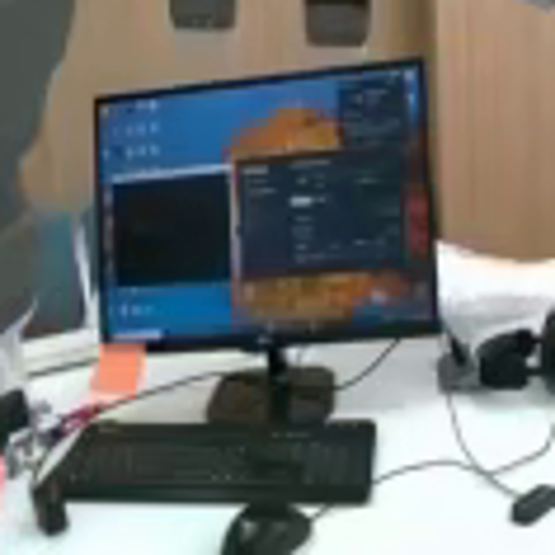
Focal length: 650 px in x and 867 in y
Need the closer of the surface at 317,340 and the surface at 486,87 to the camera. Answer in a sentence. Answer: The nearer to the camera, of the surface at 317,340 and the surface at 486,87, is the surface at 317,340.
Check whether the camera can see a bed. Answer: No
Does the photo show a monitor? Answer: Yes
How far off is the surface at 388,467 from whoever took this picture (cm)? Answer in a sentence. Answer: The distance from the camera to the surface at 388,467 is 86.2 cm.
